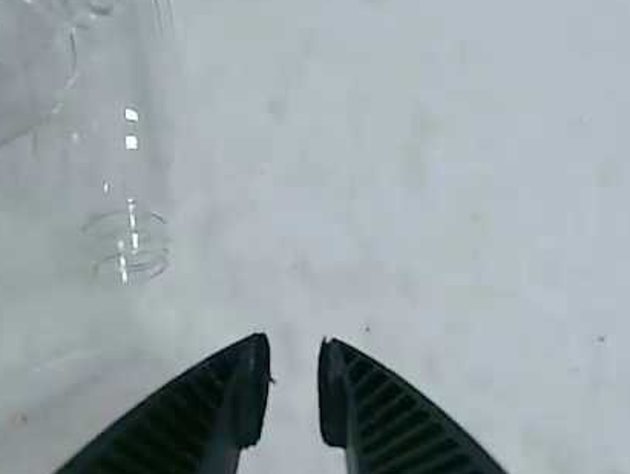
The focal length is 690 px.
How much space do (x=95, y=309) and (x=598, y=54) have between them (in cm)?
19.1

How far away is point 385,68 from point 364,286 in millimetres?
81

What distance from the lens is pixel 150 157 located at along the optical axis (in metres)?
0.21

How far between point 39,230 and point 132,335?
42 mm

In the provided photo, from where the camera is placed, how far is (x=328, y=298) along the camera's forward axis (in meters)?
0.20

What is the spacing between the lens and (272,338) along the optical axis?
189 mm

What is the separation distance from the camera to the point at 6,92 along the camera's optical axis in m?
0.21

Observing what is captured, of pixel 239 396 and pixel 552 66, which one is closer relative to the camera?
pixel 239 396

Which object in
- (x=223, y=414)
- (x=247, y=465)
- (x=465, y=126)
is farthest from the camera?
(x=465, y=126)

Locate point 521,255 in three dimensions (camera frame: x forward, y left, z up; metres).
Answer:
(0.209, -0.062, -0.006)

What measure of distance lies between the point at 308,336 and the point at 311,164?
56 mm

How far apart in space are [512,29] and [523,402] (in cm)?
13.4

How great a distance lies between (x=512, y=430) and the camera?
0.18m

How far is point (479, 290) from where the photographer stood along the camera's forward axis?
7.95 inches

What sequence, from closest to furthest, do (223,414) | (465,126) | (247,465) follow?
(223,414) → (247,465) → (465,126)

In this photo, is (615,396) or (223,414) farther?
(615,396)

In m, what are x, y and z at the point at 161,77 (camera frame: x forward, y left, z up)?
(0.224, 0.049, 0.051)

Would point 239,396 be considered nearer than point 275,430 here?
Yes

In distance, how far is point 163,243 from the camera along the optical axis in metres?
0.20

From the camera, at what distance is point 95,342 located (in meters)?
0.18

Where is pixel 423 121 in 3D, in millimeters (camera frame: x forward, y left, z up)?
(227, -36, 37)

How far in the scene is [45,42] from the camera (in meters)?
0.22

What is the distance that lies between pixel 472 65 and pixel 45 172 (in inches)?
5.67
